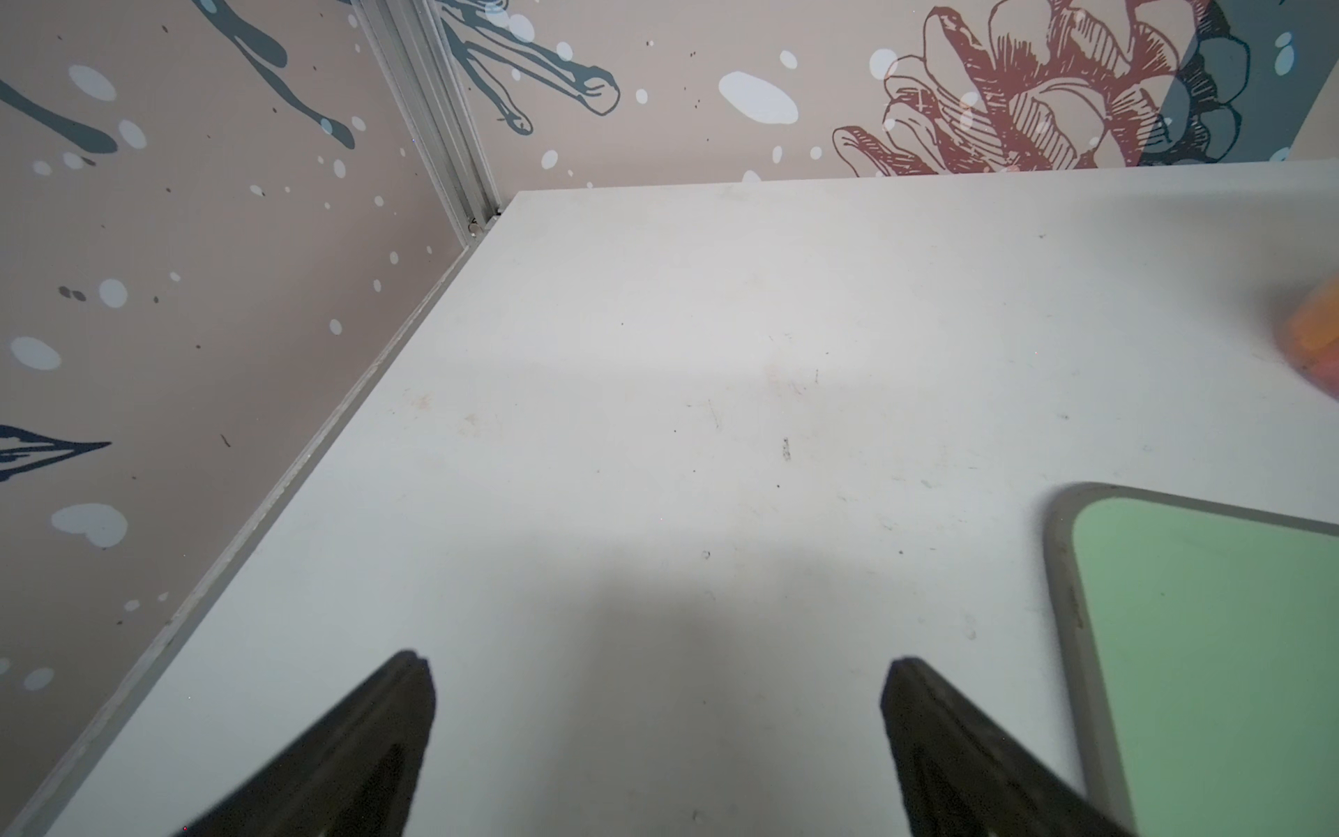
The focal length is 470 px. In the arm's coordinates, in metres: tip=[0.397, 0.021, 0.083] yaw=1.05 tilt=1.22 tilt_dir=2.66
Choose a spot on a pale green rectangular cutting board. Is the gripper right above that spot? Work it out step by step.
Pale green rectangular cutting board: pixel (1192, 591)
Going straight down, the gripper lands at: (690, 750)
Offset right in the image ≈ 0.170 m
Offset up in the image ≈ 0.037 m
Image right, in the arm's axes = (cos(yaw), sin(yaw)) = (cos(1.05), sin(1.05)) = (0.498, 0.867)
Image up, in the arm's axes = (-sin(yaw), cos(yaw)) = (-0.867, 0.498)
Move = offset right × image right + offset up × image up = 0.170 × (0.498, 0.867) + 0.037 × (-0.867, 0.498) = (0.053, 0.166) m
Goal = tip + move = (0.397, 0.021) + (0.053, 0.166) = (0.450, 0.187) m
Length of the move = √(0.053² + 0.166²) = 0.174 m
Lined up (within 0.02 m)? 0.174 ≥ 0.02, so no
